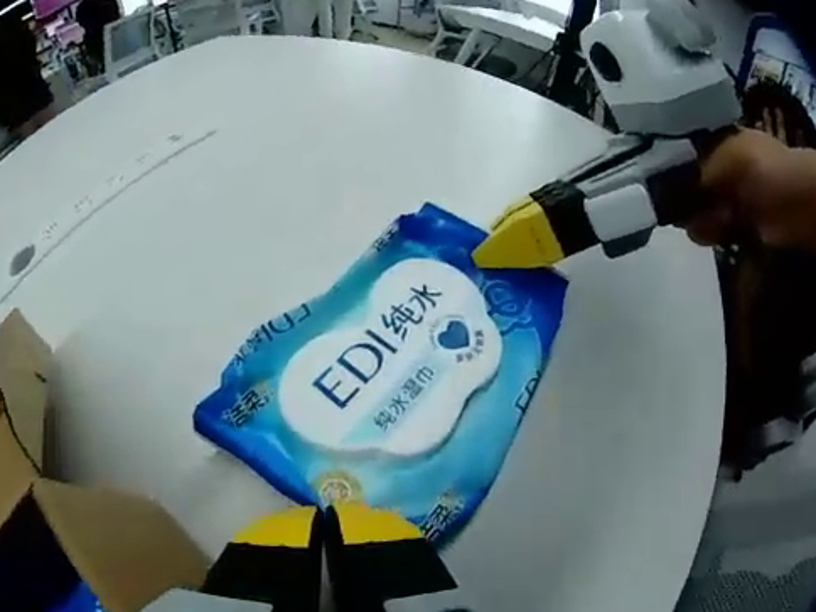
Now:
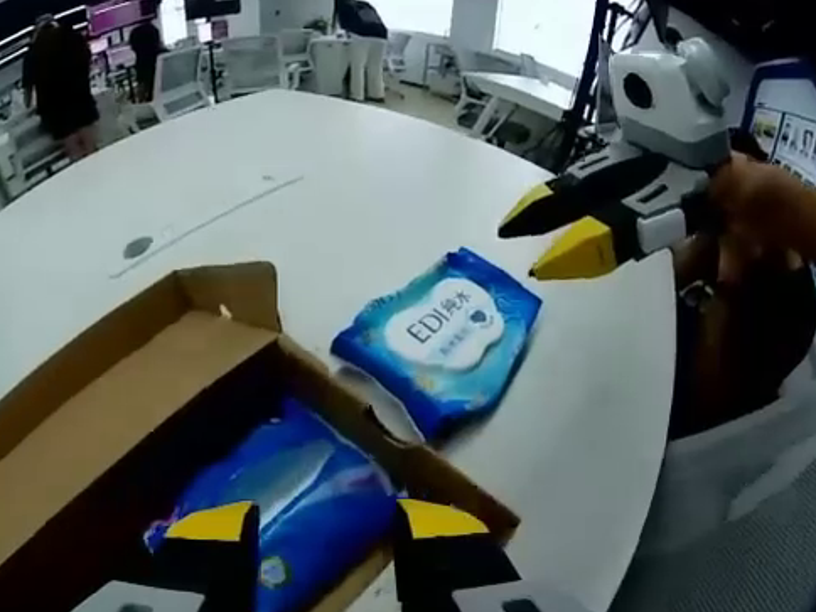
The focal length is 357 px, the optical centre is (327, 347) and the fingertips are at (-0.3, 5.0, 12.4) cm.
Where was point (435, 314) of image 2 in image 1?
[371, 342]
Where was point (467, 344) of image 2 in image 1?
[430, 399]
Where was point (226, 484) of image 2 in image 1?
out of view
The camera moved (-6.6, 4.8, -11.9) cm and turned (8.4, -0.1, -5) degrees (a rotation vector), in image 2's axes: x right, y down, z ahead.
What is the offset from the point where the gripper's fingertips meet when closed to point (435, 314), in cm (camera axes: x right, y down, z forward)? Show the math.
In image 1: (371, 342)
Lens distortion: small
Without the rotation = (371, 342) rotated by (-8.4, 0.1, 5) degrees = (370, 398)
Parallax in y = 398 - 314 = 84 px
Pixels from centre = 398 - 347 = 51 px
Depth = (focal length * move down - pixels from centre * move ahead) / parallax = (357 * 4.8 - 51 * (-11.9)) / 84 = (1713.6 - (-606.9)) / 84 = 2320.5 / 84 = 27.6 cm
Right of the camera ~ 8.6 cm
Down from the camera ~ -2.6 cm
From the fingertips = (right, down, depth) - fingertips = (8.6, -2.6, 27.6) - (-0.3, 5.0, 12.4) = (8.9, -7.6, 15.2) cm
Would the fingertips close on that exact spot? no
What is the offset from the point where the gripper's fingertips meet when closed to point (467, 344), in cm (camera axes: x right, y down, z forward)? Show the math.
In image 1: (430, 399)
Lens distortion: small
Without the rotation = (430, 399) rotated by (-8.4, 0.1, 5) degrees = (427, 463)
Parallax in y = 463 - 344 = 119 px
Pixels from centre = 463 - 347 = 116 px
Depth = (focal length * move down - pixels from centre * move ahead) / parallax = (357 * 4.8 - 116 * (-11.9)) / 119 = (1713.6 - (-1380.4)) / 119 = 3094 / 119 = 26.0 cm
Right of the camera ~ 10.8 cm
Down from the camera ~ -0.2 cm
From the fingertips = (right, down, depth) - fingertips = (10.8, -0.2, 26.0) - (-0.3, 5.0, 12.4) = (11.1, -5.2, 13.6) cm
Would the fingertips close on that exact spot? no
